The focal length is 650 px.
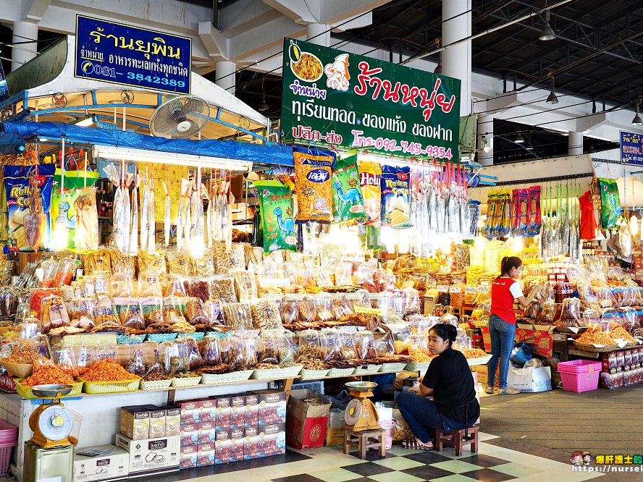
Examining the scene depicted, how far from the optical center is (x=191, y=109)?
565 cm

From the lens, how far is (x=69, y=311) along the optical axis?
5.68 metres

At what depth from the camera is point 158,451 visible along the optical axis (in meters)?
4.92

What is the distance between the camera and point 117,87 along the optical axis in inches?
230

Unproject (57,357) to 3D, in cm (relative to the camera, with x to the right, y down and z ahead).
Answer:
(-206, 91, 508)

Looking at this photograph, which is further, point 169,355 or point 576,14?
point 576,14

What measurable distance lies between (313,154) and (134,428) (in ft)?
9.59

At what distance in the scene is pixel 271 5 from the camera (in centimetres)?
1214

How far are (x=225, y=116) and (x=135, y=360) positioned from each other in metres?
2.83

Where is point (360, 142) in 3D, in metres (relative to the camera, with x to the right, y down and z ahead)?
(0.39, -1.00, 6.61)

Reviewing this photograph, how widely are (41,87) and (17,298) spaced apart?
3185mm

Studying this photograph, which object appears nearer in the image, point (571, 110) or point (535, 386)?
point (535, 386)

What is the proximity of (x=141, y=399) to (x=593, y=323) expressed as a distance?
632cm

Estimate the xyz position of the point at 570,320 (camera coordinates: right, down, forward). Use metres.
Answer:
(3.41, 1.09, 8.85)

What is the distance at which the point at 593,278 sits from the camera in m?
9.96

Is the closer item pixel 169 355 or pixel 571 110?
pixel 169 355

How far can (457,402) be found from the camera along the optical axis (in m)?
5.47

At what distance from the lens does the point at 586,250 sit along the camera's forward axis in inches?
408

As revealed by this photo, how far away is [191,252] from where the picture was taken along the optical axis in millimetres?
6086

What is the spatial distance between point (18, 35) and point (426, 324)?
9961 mm

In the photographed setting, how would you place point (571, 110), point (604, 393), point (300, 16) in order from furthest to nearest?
point (571, 110), point (300, 16), point (604, 393)

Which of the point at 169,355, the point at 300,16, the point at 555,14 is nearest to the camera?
the point at 169,355

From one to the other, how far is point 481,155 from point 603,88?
4377mm
